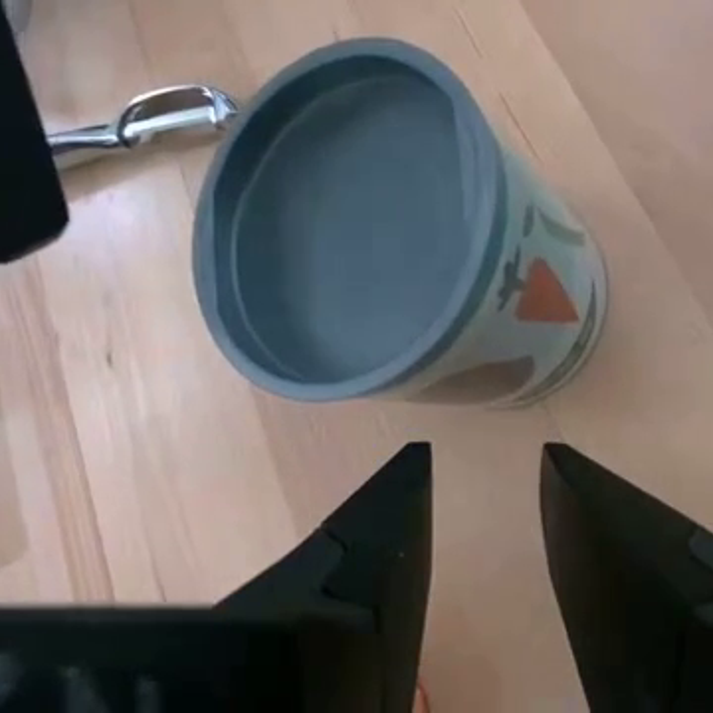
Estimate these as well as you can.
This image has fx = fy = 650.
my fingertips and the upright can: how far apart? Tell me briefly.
Looks like 44 mm.
